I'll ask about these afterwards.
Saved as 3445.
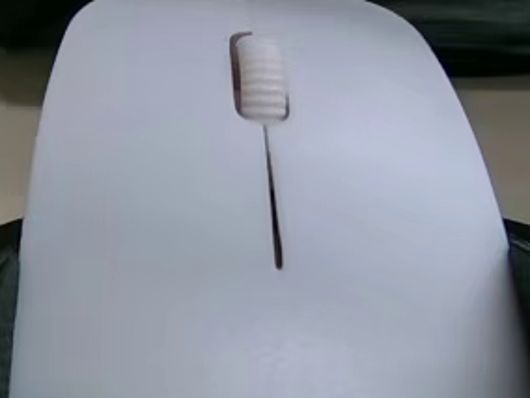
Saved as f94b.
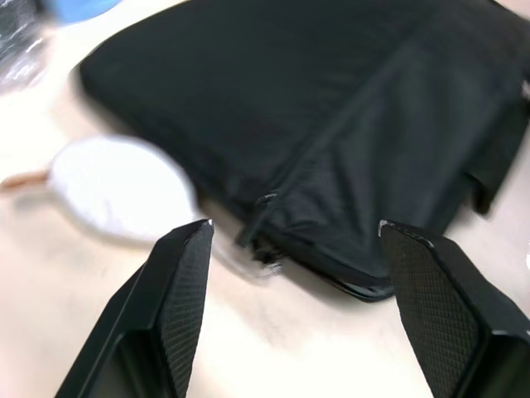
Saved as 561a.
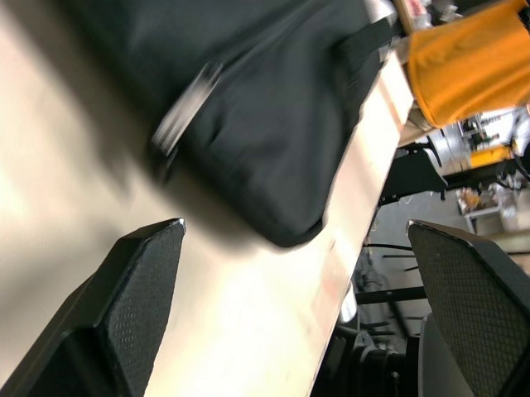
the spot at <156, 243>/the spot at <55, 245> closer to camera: spot at <156, 243>
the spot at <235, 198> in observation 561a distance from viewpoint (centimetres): 13.3
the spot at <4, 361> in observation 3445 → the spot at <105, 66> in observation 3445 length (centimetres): 4.1
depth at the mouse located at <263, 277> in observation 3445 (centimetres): 7.7
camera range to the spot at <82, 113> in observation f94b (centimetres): 27.8
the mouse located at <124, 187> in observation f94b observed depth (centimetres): 23.3
